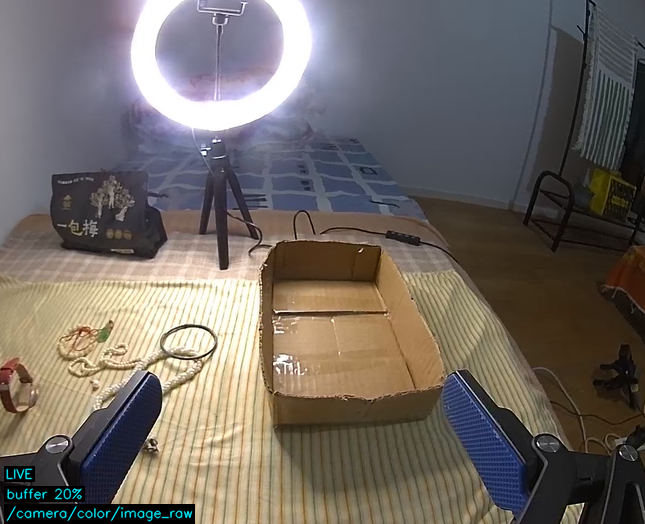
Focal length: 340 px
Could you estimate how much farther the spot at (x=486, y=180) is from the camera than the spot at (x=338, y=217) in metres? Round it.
The spot at (x=486, y=180) is farther from the camera than the spot at (x=338, y=217) by 1.17 metres.

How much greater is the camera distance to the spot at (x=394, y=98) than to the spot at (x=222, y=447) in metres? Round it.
Measured from the camera, the spot at (x=394, y=98) sits behind the spot at (x=222, y=447) by 1.34 metres.

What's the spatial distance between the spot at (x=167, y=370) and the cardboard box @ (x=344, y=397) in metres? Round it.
The actual distance between the spot at (x=167, y=370) and the cardboard box @ (x=344, y=397) is close to 0.20 metres.

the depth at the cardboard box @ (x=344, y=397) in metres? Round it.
Seen from the camera, the cardboard box @ (x=344, y=397) lies at a depth of 0.25 metres.

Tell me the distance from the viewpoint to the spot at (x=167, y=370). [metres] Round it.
The distance between the lens and the spot at (x=167, y=370) is 0.33 metres.

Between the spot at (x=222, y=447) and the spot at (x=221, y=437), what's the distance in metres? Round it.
A string stretched from the spot at (x=222, y=447) to the spot at (x=221, y=437) would measure 0.01 metres.

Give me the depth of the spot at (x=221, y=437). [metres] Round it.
In camera coordinates, the spot at (x=221, y=437) has a depth of 0.27 metres.

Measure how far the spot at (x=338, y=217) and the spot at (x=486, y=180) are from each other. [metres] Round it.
The distance from the spot at (x=338, y=217) to the spot at (x=486, y=180) is 1.59 metres.

